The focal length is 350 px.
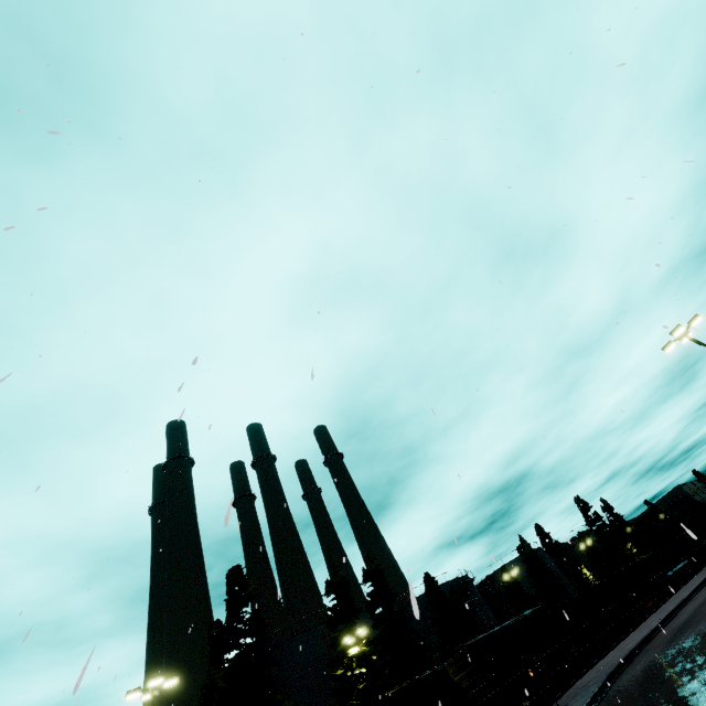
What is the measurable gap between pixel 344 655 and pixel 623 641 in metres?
24.3

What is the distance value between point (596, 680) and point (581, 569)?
43.1 meters

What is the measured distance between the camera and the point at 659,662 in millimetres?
18000

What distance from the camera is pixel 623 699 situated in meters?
15.9

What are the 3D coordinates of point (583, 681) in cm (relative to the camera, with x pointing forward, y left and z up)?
(2464, -1605, -2291)

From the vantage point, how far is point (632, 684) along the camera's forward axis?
17359 millimetres

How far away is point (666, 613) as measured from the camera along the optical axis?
29.5 metres

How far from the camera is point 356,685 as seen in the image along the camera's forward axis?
29.0 meters

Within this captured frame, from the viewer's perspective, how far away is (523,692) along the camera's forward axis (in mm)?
24922

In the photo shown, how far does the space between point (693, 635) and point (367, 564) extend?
28.0 meters

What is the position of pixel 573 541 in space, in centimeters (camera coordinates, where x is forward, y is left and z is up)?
(7312, -4559, -3896)

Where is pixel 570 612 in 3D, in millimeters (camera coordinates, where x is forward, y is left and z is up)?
(33312, -20560, -24516)

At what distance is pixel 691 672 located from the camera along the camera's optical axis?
44.4ft

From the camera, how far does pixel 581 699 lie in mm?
19500

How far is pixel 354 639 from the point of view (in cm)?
3091
